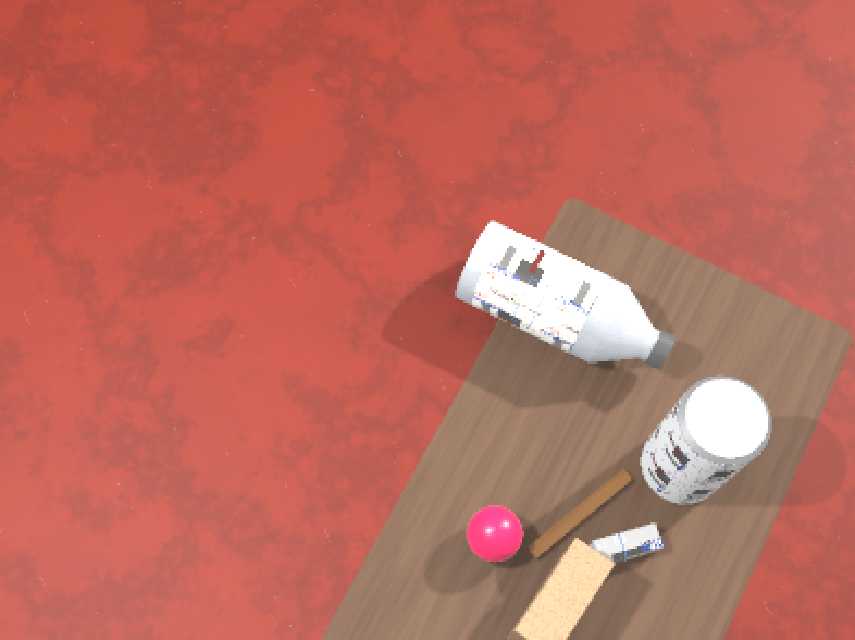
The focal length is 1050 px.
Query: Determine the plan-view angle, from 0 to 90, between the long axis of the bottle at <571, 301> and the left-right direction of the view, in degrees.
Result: about 28 degrees
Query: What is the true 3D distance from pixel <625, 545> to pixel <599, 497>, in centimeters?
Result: about 4.5 cm
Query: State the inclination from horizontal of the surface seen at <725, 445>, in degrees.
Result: about 1 degree
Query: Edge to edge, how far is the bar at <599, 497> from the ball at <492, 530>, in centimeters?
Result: about 1.0 cm
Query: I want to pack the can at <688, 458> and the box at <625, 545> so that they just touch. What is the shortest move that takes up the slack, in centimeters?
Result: about 2.6 cm
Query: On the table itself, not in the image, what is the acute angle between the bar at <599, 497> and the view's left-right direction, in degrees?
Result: about 39 degrees
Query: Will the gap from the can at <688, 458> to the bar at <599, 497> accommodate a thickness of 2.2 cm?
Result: no
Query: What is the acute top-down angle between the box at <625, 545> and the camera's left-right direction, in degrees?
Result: about 16 degrees
